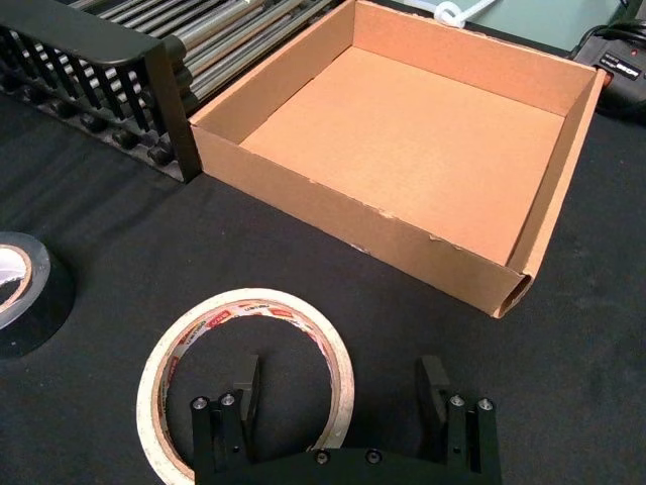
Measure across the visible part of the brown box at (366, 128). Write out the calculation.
Physical span ≈ 20.1 cm
Edges: (236, 82), (563, 199)
Span in pixels = √((563 − 236)² + (199 − 82)²) = 347 px
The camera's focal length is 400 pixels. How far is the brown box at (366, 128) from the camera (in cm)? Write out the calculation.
Depth = focal length × physical span / span in pixels = 400 × 20.1 / 347 = 23.2 cm
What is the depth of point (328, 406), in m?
0.175
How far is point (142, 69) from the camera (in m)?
0.193
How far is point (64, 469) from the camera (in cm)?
15.8
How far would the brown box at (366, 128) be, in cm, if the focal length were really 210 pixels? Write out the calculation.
Depth = focal length × physical span / span in pixels = 210 × 20.1 / 347 = 12.2 cm
